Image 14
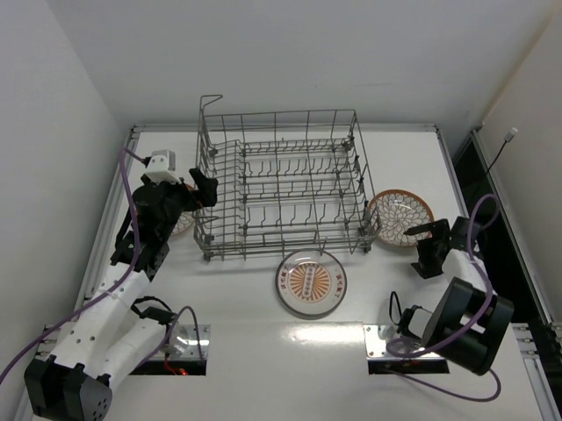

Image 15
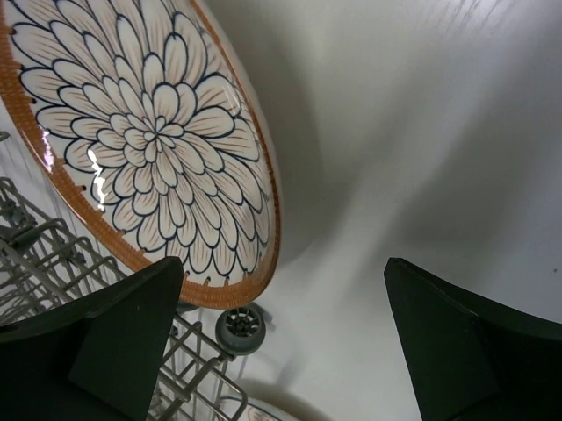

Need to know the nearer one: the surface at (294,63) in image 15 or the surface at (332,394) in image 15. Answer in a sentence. Between the surface at (332,394) in image 15 and the surface at (294,63) in image 15, the nearer to the camera turns out to be the surface at (294,63) in image 15.
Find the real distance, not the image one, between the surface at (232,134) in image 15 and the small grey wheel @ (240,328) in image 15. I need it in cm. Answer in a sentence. The small grey wheel @ (240,328) in image 15 lies at a distance from the surface at (232,134) in image 15 of about 13.9 centimeters.
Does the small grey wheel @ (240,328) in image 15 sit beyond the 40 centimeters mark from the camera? no
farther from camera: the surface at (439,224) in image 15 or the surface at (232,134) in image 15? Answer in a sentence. Comparing the surface at (232,134) in image 15 and the surface at (439,224) in image 15, the more distant object is the surface at (232,134) in image 15.
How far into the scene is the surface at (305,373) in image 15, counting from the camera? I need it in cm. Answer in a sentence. The surface at (305,373) in image 15 lies at roughly 26.4 centimeters from the camera.
